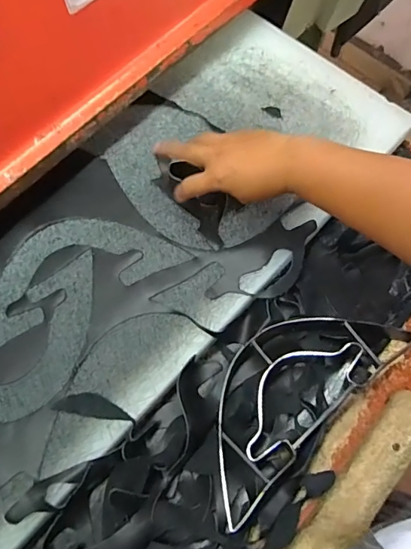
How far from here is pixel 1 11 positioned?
37.4 centimetres

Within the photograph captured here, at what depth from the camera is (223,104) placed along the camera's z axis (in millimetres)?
600

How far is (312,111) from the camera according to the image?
1.959ft

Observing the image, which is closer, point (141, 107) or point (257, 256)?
point (257, 256)

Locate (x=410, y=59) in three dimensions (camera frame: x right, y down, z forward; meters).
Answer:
(0.849, -0.889, 1.796)

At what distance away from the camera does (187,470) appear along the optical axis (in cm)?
47.0

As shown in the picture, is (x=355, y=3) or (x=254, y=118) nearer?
(x=254, y=118)

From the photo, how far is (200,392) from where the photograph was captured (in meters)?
0.496

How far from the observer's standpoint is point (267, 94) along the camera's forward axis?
609mm

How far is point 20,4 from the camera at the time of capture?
382 millimetres

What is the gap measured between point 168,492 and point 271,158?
35.1cm

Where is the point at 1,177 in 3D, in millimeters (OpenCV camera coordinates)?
(-218, -104, 480)

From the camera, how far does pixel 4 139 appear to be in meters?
0.459

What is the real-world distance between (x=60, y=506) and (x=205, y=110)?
49.2 centimetres

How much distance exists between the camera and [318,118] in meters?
0.597

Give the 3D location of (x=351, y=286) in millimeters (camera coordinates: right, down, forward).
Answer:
(178, 14, 535)

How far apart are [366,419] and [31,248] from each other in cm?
42.0

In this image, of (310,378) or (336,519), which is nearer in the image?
(336,519)

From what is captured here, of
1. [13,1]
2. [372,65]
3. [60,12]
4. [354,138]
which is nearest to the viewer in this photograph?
[13,1]

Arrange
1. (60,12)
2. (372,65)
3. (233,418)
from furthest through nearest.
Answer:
(372,65), (233,418), (60,12)

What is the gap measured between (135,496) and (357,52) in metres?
1.981

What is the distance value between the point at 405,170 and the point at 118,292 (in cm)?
32.0

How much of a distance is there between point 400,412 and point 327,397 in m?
0.073
